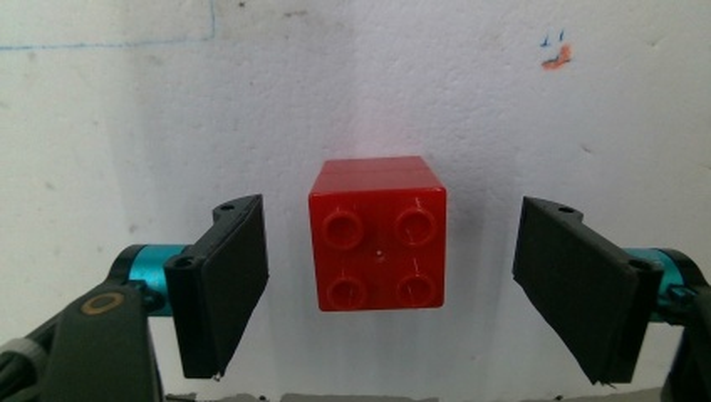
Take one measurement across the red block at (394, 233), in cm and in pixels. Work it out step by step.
Actual size ≈ 3.0 cm
Endpoints: (312, 237), (444, 231)
Size in the image = sqrt((444 - 312)^2 + (237 - 231)^2) = 132 px
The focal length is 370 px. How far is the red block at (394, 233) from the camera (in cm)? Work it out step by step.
Depth = focal length * actual size / size in the image = 370 * 3.0 / 132 = 8.4 cm
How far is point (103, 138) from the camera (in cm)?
11.7
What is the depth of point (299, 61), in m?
0.109
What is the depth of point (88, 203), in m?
0.124
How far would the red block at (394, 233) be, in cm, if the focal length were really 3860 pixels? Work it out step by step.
Depth = focal length * actual size / size in the image = 3860 * 3.0 / 132 = 87.7 cm
